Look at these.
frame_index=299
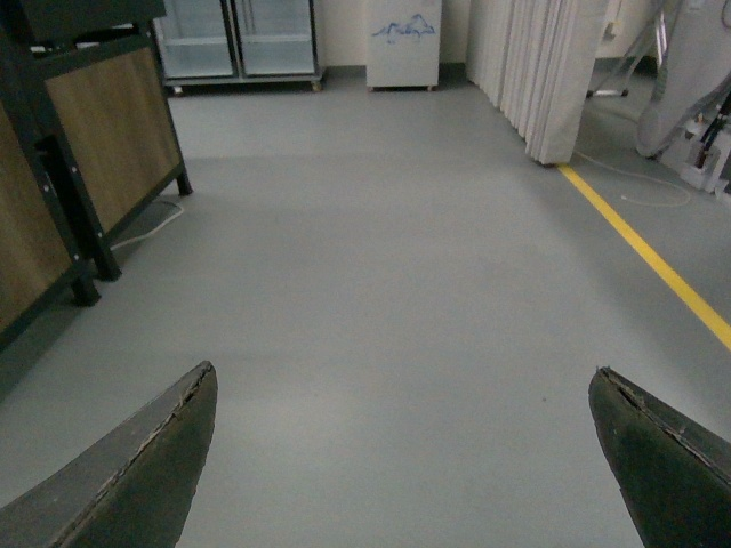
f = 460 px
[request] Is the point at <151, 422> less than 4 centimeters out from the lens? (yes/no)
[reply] No.
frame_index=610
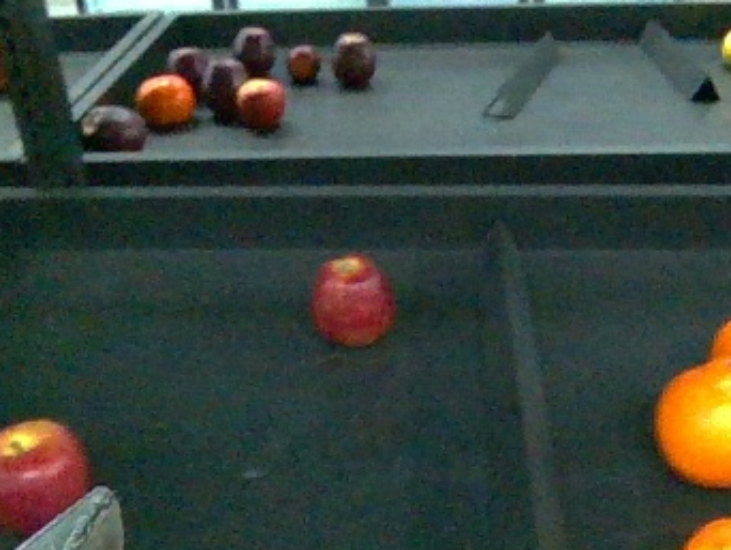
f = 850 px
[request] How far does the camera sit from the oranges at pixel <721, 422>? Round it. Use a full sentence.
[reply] The z-distance from the camera to the oranges at pixel <721, 422> is 59 centimeters.
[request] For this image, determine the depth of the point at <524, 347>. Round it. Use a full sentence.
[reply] From the lens, the point at <524, 347> is about 68 centimeters away.
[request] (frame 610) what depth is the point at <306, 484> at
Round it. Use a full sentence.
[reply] Relative to the camera, the point at <306, 484> sits at a depth of 66 centimeters.
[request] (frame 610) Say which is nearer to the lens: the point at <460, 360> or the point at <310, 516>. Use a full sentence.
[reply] Between the point at <460, 360> and the point at <310, 516>, the lens is nearest to the point at <310, 516>.
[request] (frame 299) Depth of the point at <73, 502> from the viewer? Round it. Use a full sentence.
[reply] The range from the camera to the point at <73, 502> is 6 centimeters.
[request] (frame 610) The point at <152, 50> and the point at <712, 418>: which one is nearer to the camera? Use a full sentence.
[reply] Between the point at <152, 50> and the point at <712, 418>, the one more in the foreground is the point at <712, 418>.
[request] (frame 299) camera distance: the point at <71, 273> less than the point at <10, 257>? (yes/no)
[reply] No.
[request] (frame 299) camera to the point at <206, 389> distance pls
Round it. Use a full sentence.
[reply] In camera coordinates, the point at <206, 389> has a depth of 9 centimeters.
